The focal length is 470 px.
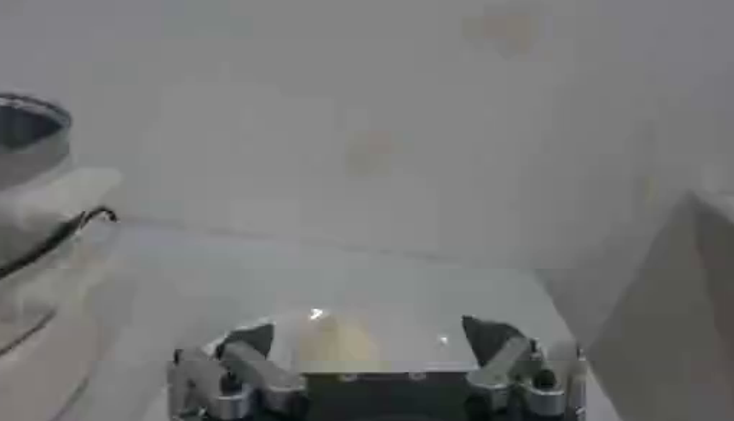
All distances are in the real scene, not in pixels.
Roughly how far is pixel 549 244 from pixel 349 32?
16.28 inches

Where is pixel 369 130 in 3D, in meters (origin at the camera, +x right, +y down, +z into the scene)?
(0.002, -0.107, 0.632)

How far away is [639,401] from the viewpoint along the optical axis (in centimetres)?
80.2

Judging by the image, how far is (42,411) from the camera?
0.37 m

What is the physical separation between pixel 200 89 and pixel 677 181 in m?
0.66

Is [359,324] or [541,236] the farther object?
[541,236]

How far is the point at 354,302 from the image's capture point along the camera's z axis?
574mm

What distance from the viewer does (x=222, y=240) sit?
0.68 metres

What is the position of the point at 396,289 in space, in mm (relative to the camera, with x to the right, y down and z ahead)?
(37, 102, 608)

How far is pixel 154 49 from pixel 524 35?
0.47 m

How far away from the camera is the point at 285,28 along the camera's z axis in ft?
1.92

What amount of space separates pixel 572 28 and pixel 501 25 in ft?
0.29

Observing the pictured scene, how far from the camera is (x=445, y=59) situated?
0.60 m

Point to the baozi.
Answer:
(341, 342)

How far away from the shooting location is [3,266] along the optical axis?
281mm

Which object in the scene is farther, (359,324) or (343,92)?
(343,92)

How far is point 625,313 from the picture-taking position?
0.74 metres

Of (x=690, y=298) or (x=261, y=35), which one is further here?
(x=690, y=298)
